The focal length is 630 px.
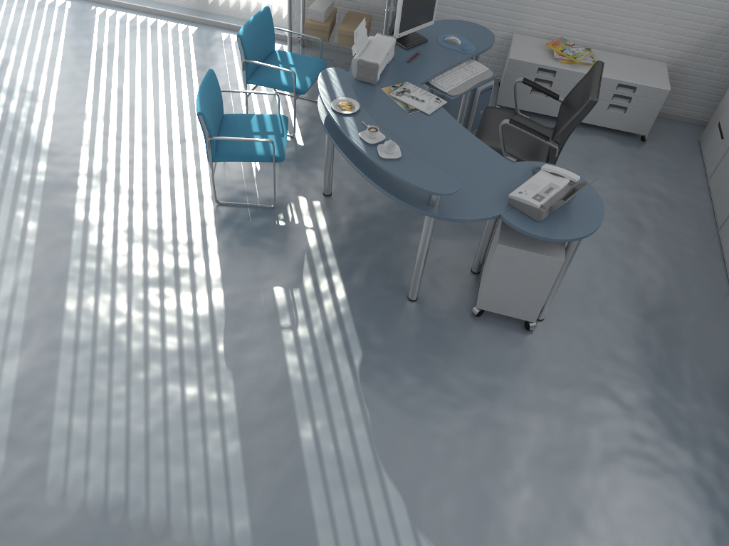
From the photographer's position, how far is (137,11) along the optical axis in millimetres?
5852

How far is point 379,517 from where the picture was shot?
2.89 m

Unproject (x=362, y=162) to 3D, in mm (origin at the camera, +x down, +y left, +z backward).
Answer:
(-598, 10, -3413)

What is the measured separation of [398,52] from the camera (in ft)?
13.9

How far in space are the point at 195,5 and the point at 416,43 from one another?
2.71 m

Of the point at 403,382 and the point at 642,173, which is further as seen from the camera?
the point at 642,173

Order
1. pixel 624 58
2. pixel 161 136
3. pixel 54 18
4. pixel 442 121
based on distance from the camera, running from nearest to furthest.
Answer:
pixel 442 121
pixel 161 136
pixel 624 58
pixel 54 18

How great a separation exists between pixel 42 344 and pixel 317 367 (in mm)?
1465

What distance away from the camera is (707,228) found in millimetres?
4465

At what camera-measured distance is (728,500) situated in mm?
3097

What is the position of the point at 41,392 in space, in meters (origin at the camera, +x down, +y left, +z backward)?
(0.60, 1.62, -3.17)

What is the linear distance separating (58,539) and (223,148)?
7.70 ft

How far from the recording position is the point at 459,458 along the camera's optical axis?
313 centimetres

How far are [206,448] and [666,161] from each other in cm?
406

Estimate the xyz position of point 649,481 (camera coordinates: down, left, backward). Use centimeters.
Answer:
(104, -141, -313)

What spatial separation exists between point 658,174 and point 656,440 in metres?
2.37

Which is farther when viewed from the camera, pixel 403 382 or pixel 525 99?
pixel 525 99

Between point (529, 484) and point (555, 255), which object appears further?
point (555, 255)

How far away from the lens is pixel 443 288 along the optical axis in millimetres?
3872

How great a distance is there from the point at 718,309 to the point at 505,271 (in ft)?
5.11

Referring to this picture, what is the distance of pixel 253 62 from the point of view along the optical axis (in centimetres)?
441

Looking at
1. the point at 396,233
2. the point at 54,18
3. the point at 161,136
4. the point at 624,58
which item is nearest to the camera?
the point at 396,233

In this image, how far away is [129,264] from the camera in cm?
378
